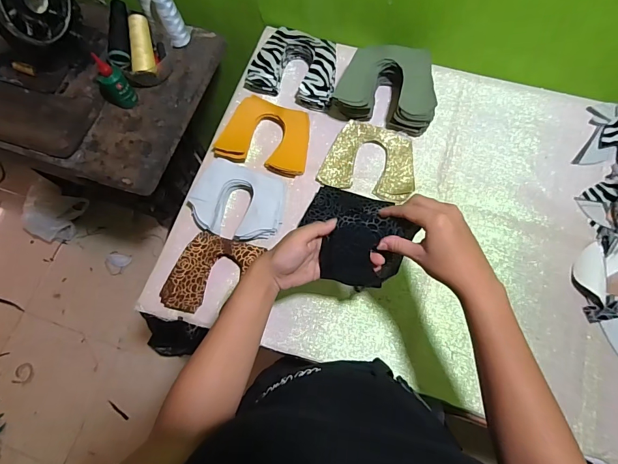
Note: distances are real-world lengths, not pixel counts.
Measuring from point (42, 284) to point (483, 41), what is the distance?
1.62 m

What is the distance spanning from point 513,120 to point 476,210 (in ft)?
0.67

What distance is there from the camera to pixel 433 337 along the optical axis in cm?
57.2

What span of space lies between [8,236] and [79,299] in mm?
443

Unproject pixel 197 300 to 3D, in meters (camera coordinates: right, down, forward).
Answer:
(-0.178, 0.109, 0.584)

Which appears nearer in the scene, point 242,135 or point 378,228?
point 378,228

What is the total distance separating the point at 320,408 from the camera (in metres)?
0.34

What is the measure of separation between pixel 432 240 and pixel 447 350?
268 millimetres

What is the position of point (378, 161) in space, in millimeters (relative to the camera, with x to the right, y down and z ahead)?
(126, -127, 662)

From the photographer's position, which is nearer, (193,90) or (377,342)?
(377,342)

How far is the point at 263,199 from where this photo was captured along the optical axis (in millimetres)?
616

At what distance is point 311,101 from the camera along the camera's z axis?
2.236 ft

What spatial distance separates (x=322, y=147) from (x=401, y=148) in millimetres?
143

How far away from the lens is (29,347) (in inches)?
53.40

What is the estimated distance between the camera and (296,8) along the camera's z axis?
2.379 ft

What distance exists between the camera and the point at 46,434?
4.186 feet

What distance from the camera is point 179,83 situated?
754 millimetres

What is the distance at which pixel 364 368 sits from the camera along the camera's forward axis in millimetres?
450

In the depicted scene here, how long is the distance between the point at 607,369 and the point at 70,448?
5.114ft

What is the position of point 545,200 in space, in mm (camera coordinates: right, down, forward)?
(409, -55, 632)

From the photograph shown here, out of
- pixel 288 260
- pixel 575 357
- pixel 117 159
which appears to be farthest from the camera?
pixel 117 159

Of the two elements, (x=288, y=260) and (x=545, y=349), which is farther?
(x=545, y=349)

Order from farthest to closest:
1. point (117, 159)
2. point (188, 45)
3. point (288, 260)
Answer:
point (188, 45)
point (117, 159)
point (288, 260)
